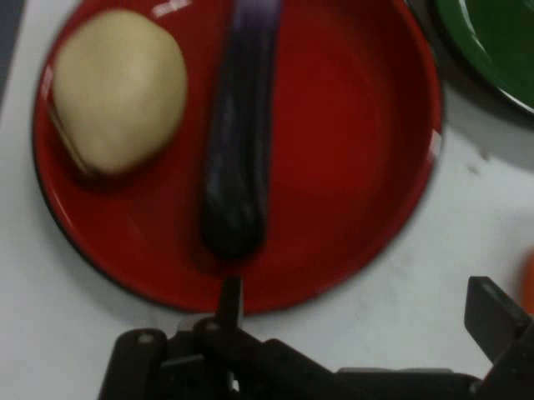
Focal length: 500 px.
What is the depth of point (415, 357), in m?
0.291
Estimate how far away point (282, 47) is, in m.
0.341
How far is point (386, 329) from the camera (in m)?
0.295
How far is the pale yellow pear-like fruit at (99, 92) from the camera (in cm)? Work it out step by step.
Physical size ≈ 7.6 cm
Opposite edges: (52, 92), (186, 92)
Size in pixels = 186 - 52 = 134 px
Distance from the camera = focal length × physical size / size in pixels = 500 × 7.6 / 134 = 28.4 cm
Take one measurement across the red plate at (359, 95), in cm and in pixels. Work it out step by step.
Physical size ≈ 23.1 cm
Opposite edges: (34, 156), (435, 156)
Size in pixels = 435 - 34 = 401 px
